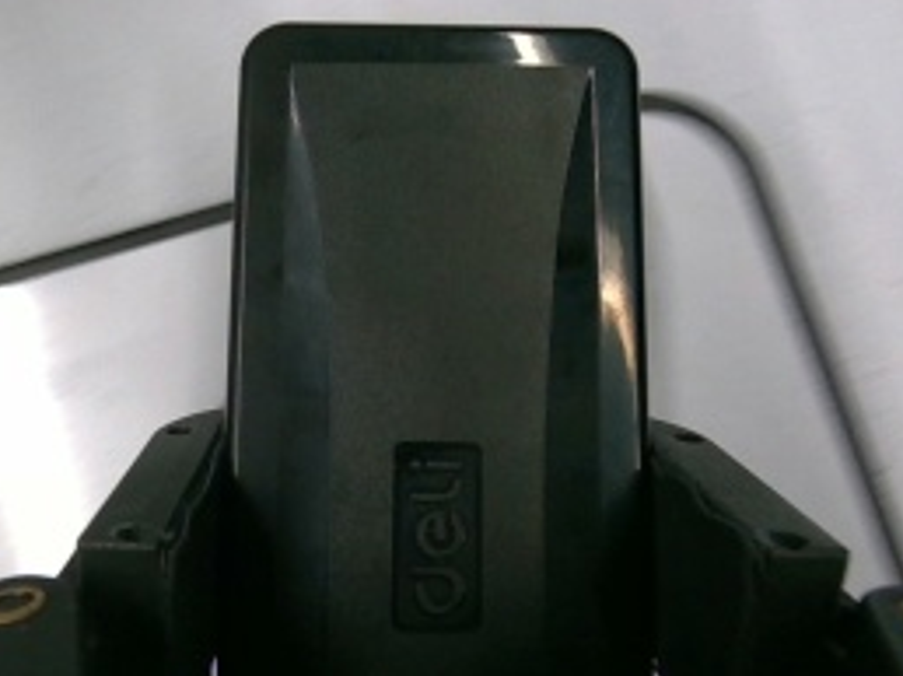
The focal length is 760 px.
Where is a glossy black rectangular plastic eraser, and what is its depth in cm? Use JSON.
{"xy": [435, 649], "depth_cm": 7.7}
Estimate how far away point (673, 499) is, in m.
0.075
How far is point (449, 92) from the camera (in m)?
0.082
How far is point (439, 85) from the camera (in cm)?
8.3
